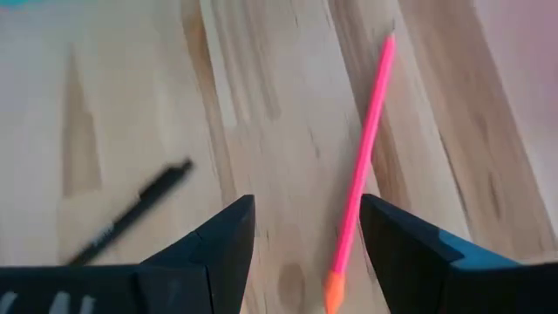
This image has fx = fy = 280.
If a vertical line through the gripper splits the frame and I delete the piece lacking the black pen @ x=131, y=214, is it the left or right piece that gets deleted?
right
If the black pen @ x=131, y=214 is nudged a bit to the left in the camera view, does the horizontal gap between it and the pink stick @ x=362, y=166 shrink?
no
